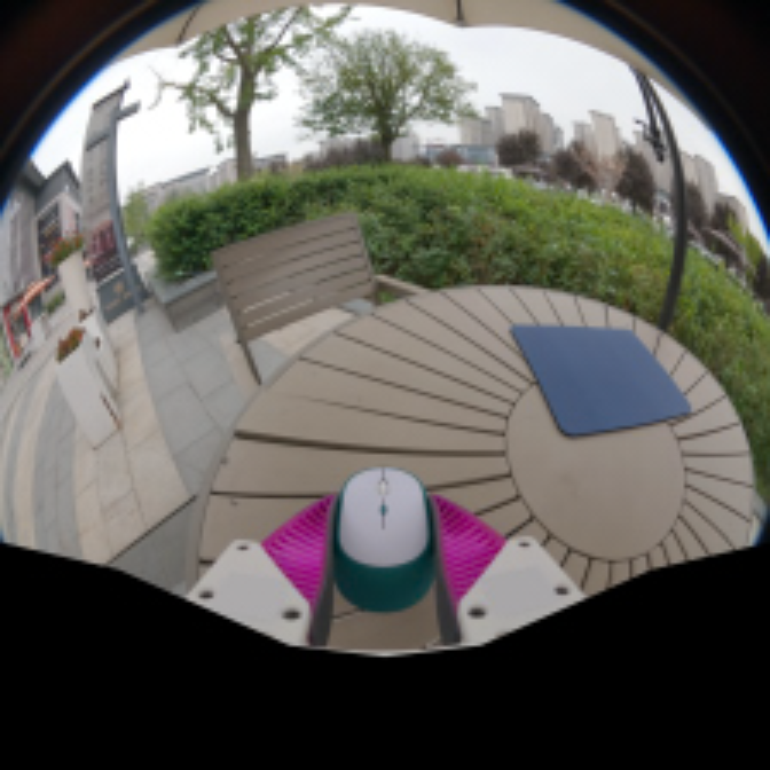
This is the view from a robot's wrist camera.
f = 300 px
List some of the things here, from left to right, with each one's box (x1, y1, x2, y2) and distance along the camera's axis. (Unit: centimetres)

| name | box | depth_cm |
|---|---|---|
| brown slatted chair | [213, 213, 426, 382] | 77.3 |
| blue mouse pad | [512, 327, 691, 437] | 30.0 |

